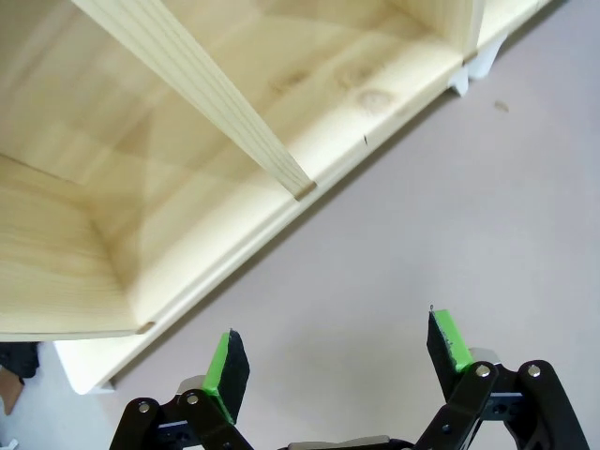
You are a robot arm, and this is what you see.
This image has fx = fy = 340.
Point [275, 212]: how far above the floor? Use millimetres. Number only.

65

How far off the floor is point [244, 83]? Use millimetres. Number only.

72

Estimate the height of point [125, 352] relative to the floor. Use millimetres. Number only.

52

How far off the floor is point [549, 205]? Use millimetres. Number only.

0

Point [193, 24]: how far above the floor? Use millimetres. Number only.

110

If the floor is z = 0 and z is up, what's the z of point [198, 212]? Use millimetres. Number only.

68

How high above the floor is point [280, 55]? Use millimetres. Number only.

73

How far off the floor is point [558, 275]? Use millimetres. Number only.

0

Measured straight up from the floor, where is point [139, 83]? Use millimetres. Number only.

106

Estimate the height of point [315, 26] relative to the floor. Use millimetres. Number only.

73

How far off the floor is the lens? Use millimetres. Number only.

307

